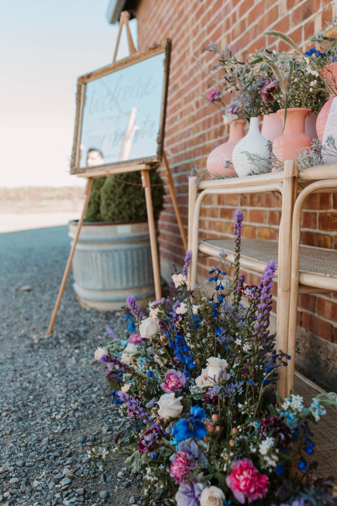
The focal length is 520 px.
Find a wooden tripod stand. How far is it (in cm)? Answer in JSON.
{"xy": [148, 198], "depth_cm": 220.6}
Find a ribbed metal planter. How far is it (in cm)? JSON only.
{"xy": [112, 264], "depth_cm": 267.3}
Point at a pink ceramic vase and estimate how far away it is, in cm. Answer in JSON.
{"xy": [225, 150], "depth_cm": 172.9}
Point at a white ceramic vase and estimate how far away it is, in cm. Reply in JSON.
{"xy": [250, 147], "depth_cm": 152.0}
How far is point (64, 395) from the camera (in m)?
1.841
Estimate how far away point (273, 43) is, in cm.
181.6
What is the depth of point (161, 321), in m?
1.544
